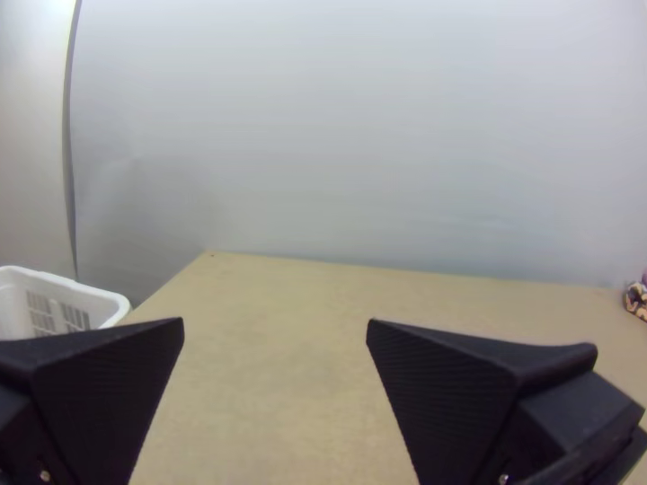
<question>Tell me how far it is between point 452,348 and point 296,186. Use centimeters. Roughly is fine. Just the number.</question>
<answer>51</answer>
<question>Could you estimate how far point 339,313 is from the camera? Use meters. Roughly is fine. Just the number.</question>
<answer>0.37</answer>
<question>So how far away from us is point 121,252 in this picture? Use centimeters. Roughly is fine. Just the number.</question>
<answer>59</answer>
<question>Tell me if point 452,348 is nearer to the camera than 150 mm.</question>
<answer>Yes.</answer>
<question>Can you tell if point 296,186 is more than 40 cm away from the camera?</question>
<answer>Yes.</answer>
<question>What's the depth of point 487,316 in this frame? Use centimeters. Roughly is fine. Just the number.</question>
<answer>39</answer>
